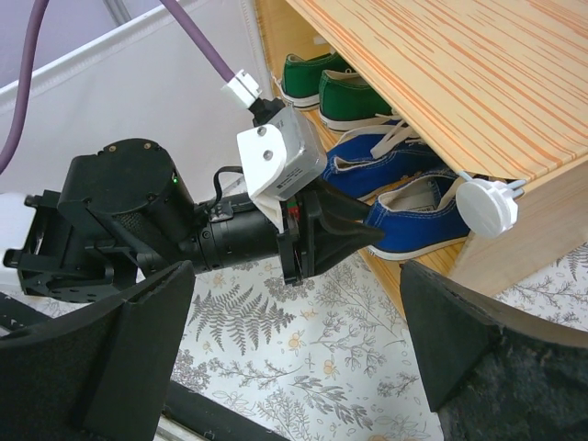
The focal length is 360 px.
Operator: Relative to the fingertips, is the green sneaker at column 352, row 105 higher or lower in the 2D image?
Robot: higher
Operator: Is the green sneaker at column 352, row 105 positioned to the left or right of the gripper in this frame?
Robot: right
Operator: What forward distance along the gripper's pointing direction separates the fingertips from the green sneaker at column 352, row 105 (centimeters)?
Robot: approximately 32.3 centimeters
